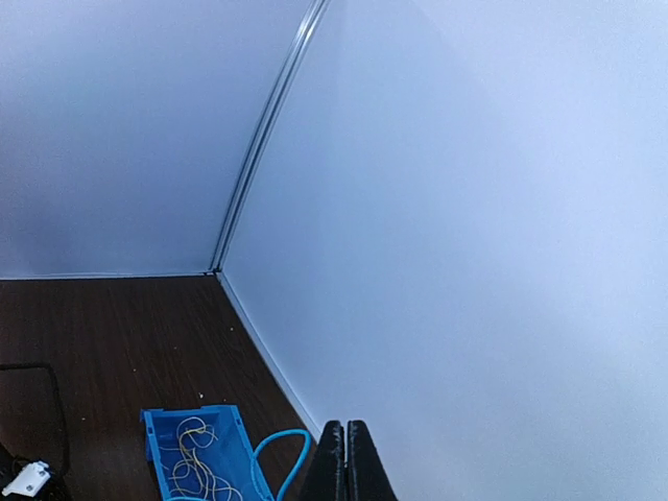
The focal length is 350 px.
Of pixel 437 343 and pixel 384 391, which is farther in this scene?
pixel 384 391

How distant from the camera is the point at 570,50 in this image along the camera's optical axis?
34.6 cm

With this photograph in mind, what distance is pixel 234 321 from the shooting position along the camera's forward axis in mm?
834

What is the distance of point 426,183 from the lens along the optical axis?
0.523m

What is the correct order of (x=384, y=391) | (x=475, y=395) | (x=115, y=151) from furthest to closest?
(x=115, y=151) > (x=384, y=391) > (x=475, y=395)

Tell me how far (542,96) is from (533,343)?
32.5cm

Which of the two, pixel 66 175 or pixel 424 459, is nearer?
pixel 424 459

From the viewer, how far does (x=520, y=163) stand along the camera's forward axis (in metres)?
0.417

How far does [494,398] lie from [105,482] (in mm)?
602

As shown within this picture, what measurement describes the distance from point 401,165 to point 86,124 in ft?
2.036

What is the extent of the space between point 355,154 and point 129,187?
20.13 inches

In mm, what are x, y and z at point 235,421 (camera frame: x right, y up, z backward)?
(-163, -272, -496)

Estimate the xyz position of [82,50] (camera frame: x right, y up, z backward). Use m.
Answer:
(-0.477, 0.368, -0.466)

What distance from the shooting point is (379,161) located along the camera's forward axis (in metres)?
0.586

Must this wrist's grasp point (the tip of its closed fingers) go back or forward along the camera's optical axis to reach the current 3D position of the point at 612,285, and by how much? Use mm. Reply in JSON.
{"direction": "forward", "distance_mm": 240}

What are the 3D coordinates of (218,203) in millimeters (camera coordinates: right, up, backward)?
(-314, 118, -885)

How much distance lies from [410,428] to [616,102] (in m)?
0.569

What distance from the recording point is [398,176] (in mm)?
561

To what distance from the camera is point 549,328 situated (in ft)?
1.271

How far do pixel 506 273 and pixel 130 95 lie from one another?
0.743m

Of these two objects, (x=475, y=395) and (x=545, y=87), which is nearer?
(x=545, y=87)

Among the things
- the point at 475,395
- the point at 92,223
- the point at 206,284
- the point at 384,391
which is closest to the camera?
the point at 475,395

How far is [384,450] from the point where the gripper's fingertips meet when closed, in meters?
0.573

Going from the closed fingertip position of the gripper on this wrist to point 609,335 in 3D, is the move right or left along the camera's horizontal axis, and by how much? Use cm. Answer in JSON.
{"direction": "right", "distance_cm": 32.1}

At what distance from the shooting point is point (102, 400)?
0.496 metres

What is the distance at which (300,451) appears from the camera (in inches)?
24.01

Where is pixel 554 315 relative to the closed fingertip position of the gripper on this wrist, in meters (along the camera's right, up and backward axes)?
(0.269, -0.030, -0.292)
